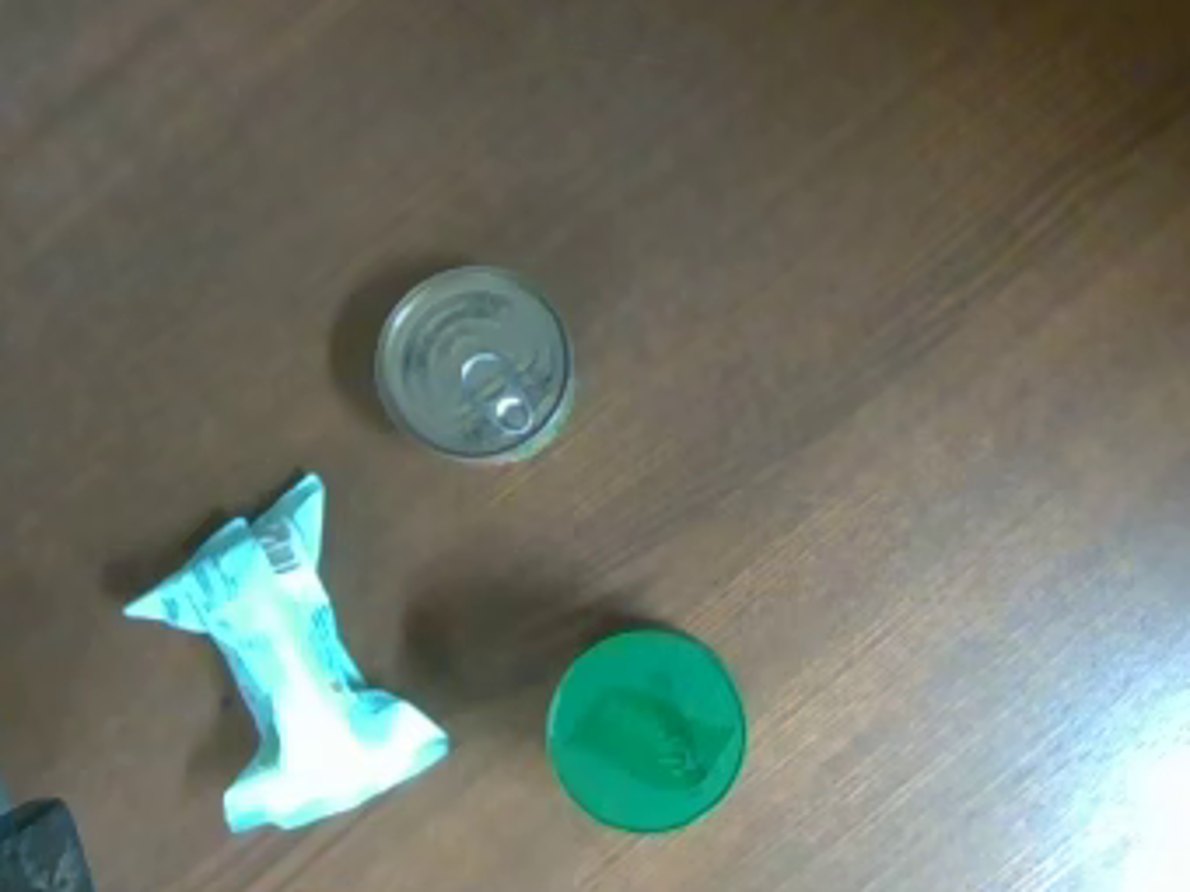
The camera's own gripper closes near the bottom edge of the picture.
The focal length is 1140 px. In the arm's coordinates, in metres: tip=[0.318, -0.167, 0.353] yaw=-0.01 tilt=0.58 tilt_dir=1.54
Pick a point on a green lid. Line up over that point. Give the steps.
Green lid: at (642, 722)
Going straight down, the gripper lands at: (666, 684)
Offset right in the image ≈ -0.007 m
Offset up in the image ≈ -0.012 m
Image right, in the arm's axes = (cos(yaw), sin(yaw)) = (cos(-0.01), sin(-0.01)) = (1.000, -0.010)
Image up, in the arm's axes = (-sin(yaw), cos(yaw)) = (0.010, 1.000)
Move = offset right × image right + offset up × image up = -0.007 × (1.000, -0.010) + (-0.012) × (0.010, 1.000) = (-0.007, -0.012) m
Goal = tip + move = (0.318, -0.167) + (-0.007, -0.012) = (0.311, -0.179) m
Distance to move = √((-0.007)² + (-0.012)²) = 0.014 m
Lined up already (within 0.02 m)? 0.014 < 0.02, so yes
